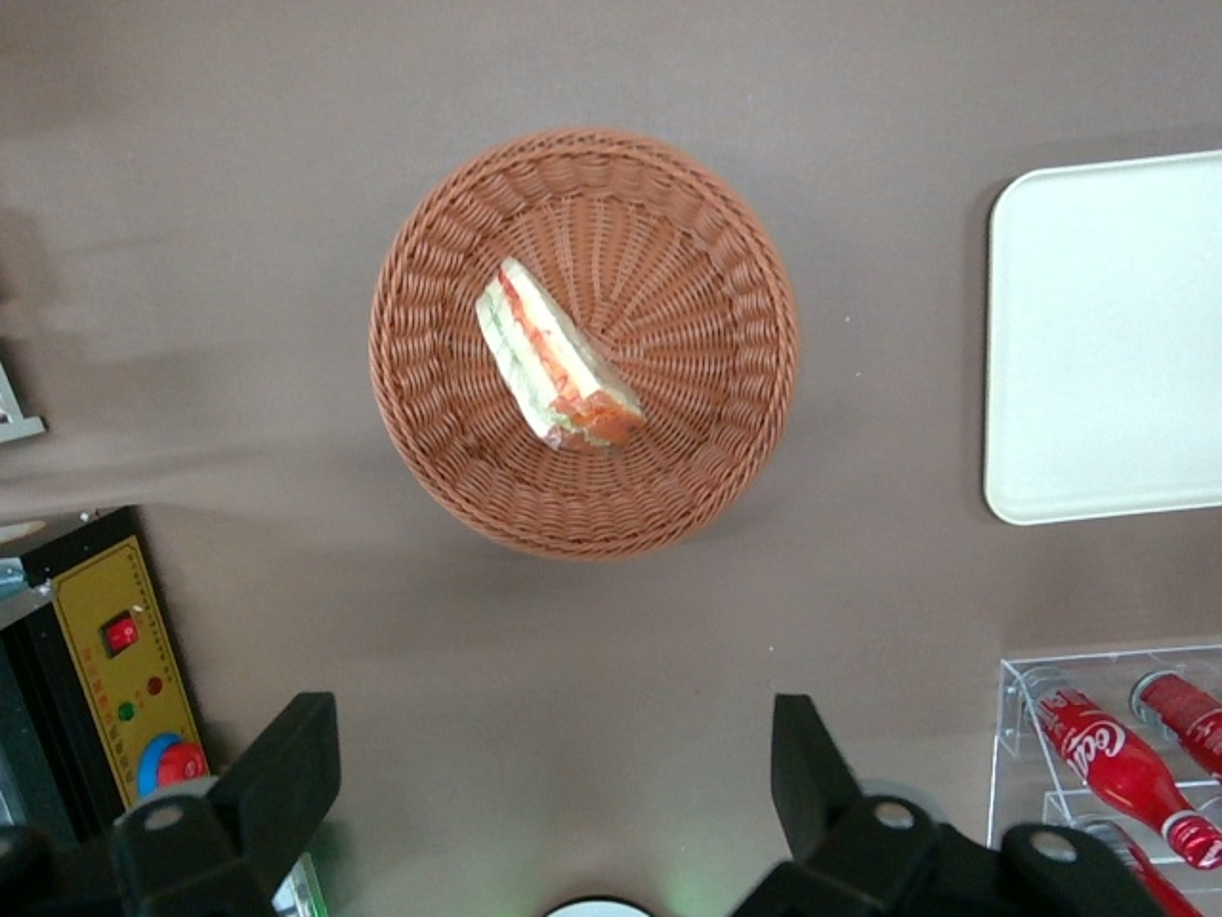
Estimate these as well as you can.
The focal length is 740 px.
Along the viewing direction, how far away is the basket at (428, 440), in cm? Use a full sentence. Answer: The estimated depth of the basket at (428, 440) from the camera is 53.8 cm.
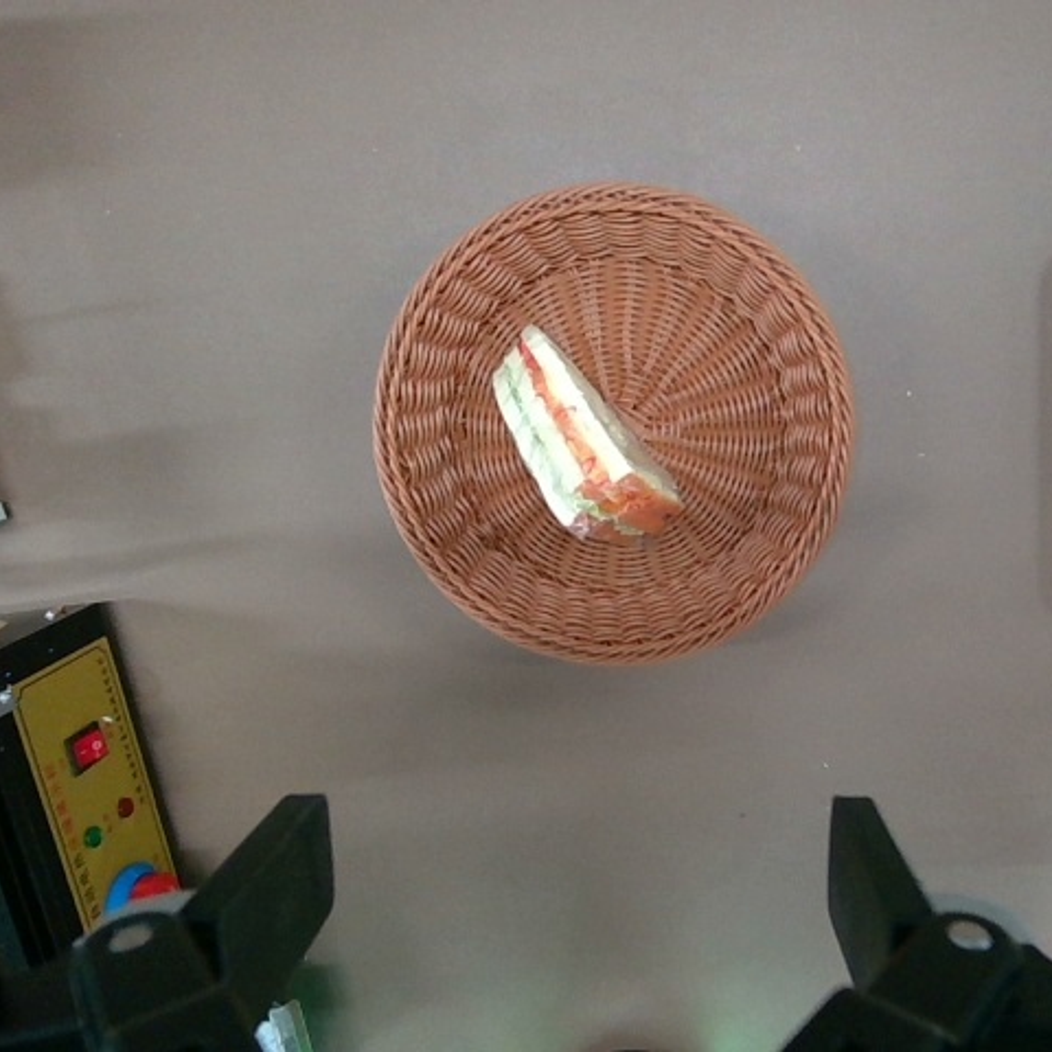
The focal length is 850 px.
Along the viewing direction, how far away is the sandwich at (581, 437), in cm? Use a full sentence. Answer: The estimated depth of the sandwich at (581, 437) from the camera is 46.9 cm.
